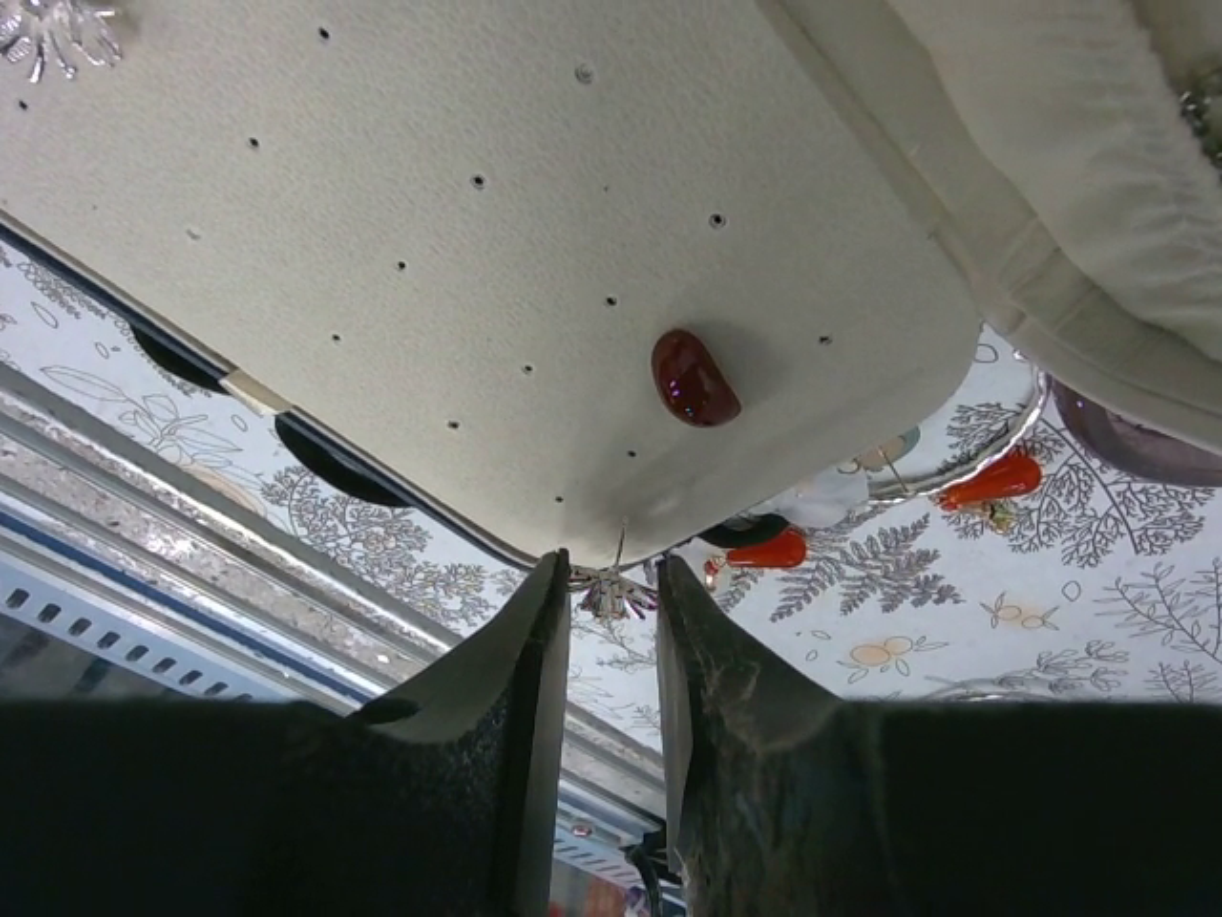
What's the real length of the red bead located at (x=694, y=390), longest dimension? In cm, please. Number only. 1.7
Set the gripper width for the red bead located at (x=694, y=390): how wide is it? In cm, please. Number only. 1.0
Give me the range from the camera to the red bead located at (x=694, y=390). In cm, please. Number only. 11.6
